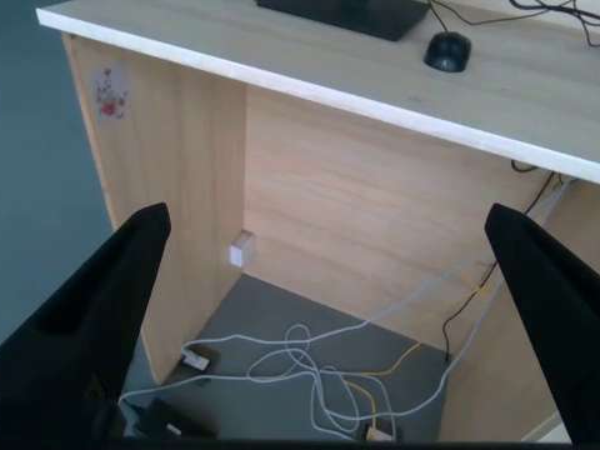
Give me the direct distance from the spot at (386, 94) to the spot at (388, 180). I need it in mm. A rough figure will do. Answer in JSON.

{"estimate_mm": 619}

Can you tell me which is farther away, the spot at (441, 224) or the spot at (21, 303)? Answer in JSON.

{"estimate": "spot at (21, 303)"}

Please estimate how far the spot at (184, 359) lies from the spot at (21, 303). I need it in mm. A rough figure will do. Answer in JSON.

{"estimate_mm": 530}

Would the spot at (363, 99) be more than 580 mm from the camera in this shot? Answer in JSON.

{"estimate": false}

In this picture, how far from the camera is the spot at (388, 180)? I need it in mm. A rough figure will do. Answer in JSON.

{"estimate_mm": 1024}

